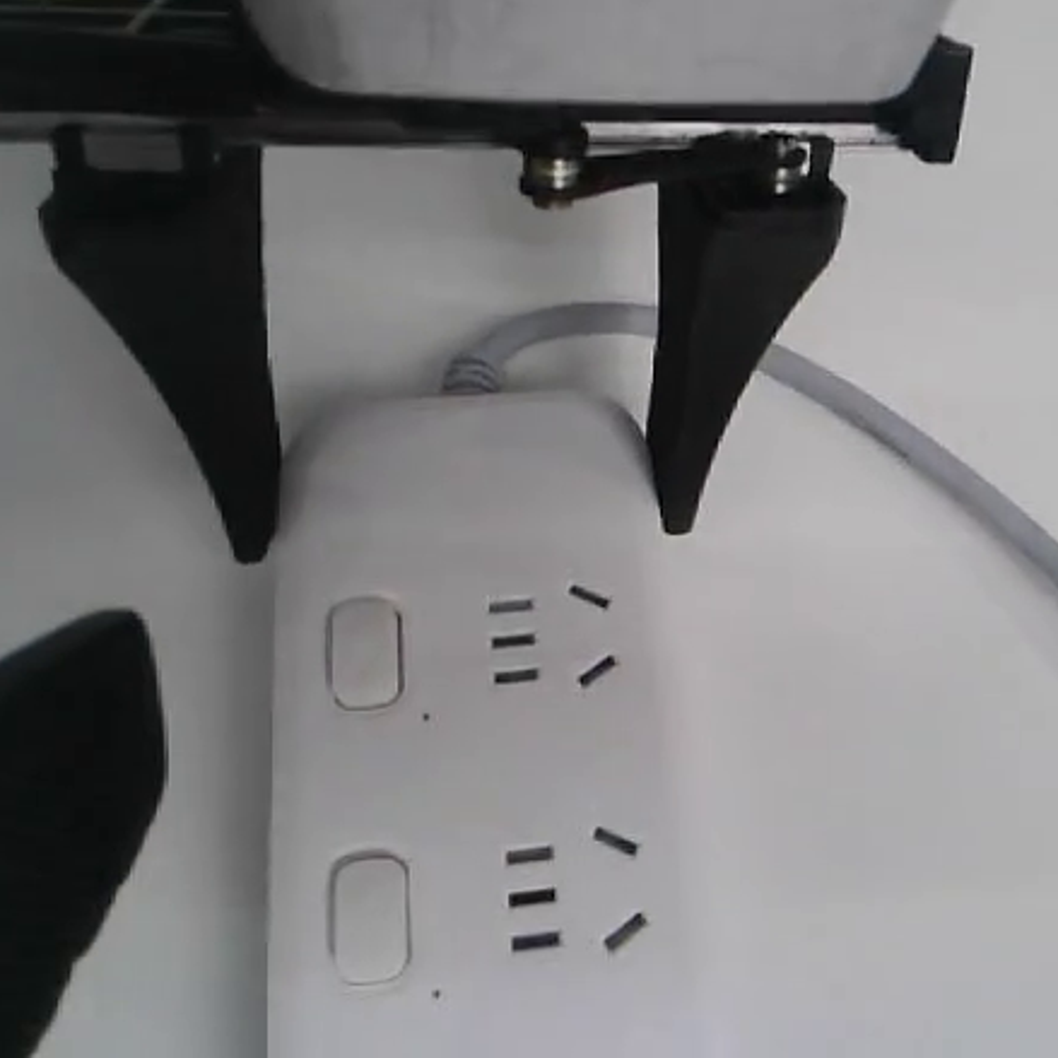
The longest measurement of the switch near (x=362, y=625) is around 20 millimeters.
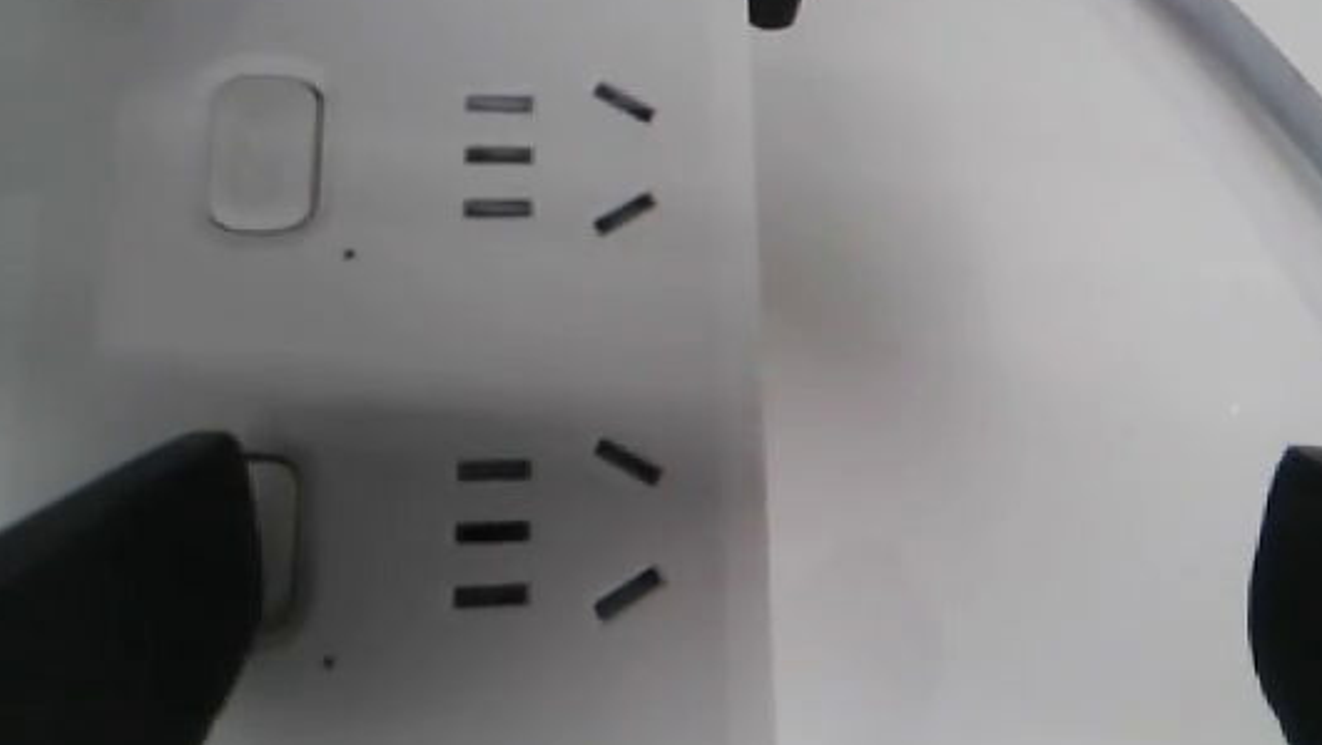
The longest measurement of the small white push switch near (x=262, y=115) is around 19 millimeters.
